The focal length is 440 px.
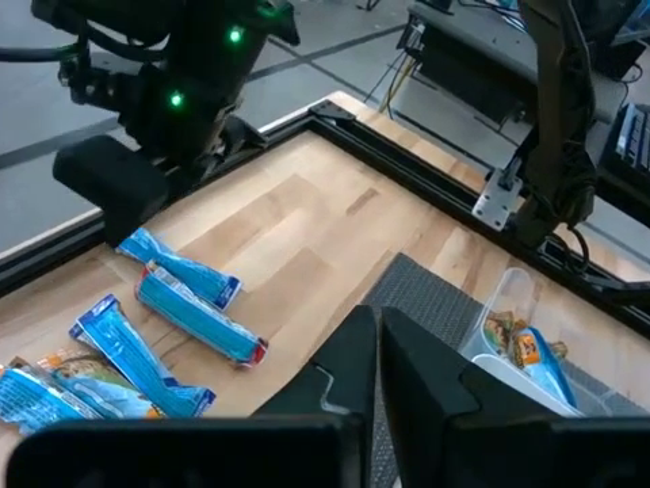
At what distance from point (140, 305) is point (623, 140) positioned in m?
0.912

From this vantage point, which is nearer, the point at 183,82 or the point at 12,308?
the point at 183,82

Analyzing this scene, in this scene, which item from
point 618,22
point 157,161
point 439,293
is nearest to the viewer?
point 157,161

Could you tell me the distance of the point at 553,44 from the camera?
392 millimetres

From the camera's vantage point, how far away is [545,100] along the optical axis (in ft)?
1.481

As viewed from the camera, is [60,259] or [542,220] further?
[542,220]

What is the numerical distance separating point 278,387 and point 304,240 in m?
0.186

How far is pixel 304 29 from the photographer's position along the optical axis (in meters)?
3.341

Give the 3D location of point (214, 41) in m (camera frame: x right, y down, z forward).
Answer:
(-0.070, -0.128, 0.279)

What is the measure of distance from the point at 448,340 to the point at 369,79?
113.67 inches

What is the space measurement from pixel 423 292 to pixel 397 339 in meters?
0.438

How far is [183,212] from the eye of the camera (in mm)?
479

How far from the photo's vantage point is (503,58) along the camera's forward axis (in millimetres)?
825

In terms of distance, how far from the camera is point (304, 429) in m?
0.035

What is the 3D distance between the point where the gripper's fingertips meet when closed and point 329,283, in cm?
36.5

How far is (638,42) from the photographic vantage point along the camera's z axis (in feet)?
2.934

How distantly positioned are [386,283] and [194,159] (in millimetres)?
260

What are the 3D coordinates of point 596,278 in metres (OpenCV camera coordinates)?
(0.377, 0.048, 0.593)

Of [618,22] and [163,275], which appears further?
[618,22]

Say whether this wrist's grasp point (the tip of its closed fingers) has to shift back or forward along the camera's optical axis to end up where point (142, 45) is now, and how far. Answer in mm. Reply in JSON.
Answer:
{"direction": "forward", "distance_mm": 173}

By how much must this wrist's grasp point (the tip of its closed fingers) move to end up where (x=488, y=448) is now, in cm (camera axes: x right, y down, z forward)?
(0.4, 0.2, -6.3)

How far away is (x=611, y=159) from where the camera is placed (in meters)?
0.781

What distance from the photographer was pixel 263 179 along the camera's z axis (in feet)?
1.850

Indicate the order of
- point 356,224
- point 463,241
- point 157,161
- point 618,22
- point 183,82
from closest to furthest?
1. point 183,82
2. point 157,161
3. point 356,224
4. point 463,241
5. point 618,22

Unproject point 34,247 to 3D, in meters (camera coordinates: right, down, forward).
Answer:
(-0.247, 0.003, 0.377)

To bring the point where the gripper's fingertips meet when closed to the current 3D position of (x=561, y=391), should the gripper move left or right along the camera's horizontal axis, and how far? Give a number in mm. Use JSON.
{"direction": "right", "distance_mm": 215}

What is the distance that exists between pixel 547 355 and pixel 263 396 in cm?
28.4
